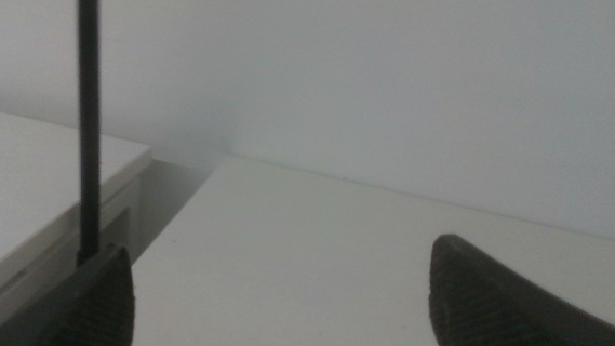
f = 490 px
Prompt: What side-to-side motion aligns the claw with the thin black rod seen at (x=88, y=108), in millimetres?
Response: left by 173

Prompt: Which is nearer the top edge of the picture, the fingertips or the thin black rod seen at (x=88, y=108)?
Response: the thin black rod seen at (x=88, y=108)

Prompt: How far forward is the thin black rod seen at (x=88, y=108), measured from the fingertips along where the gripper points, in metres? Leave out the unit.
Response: 0.345

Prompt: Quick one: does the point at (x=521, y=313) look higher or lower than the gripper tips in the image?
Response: lower

